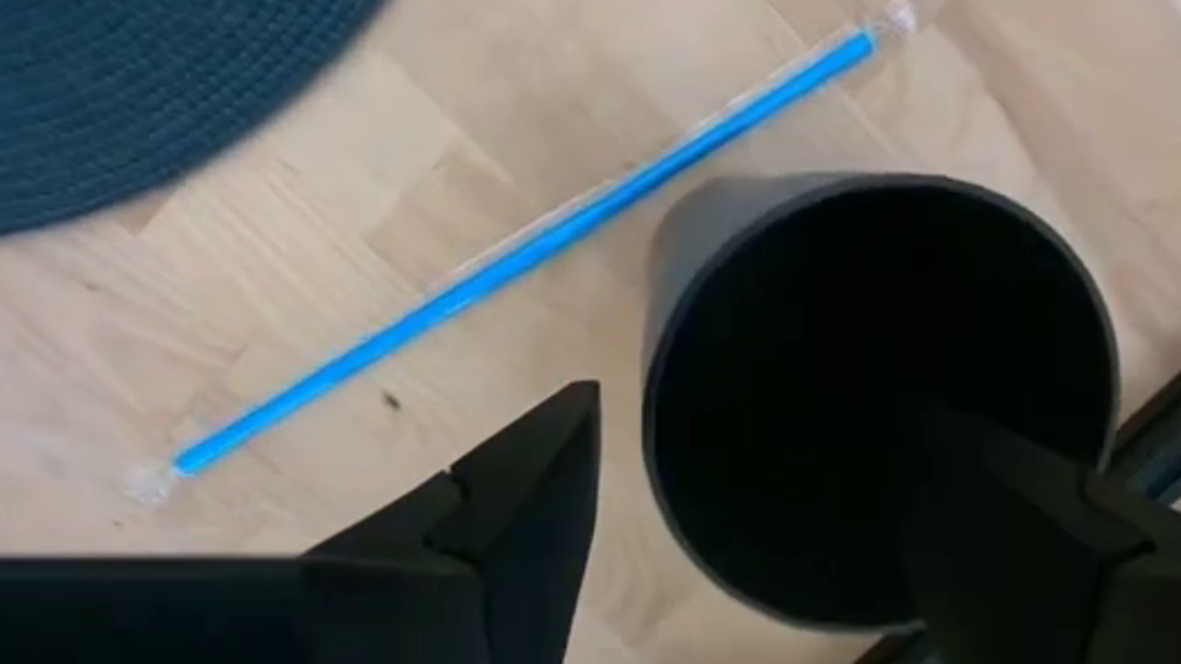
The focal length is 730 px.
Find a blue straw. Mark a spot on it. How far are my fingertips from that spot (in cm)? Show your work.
Where the fingertips would meet: at (734, 403), depth ≈ 10.9 cm
Blue straw: at (554, 239), depth ≈ 23.1 cm
Forward = object depth - fingertip depth = 23.1 - 10.9 = 12.2 cm
Right of the fingertips ≈ -4.5 cm
Down from the fingertips ≈ -3.1 cm
Distance = √(forward² + right² + down²) = √(12.2² + (-4.5)² + (-3.1)²) = 13.4 cm
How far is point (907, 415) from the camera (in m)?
0.092
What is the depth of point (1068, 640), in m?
0.061
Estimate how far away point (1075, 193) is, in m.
0.242
